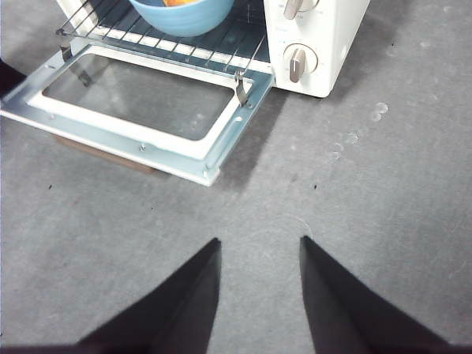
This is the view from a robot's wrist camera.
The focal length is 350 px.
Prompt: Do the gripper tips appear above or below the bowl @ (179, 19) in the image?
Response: Below.

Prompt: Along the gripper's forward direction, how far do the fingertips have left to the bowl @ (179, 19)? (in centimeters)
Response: 26.8 centimeters.

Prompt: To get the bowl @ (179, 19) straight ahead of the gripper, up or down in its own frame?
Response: Up.

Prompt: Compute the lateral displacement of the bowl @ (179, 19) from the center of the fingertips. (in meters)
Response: Left: 0.077 meters.

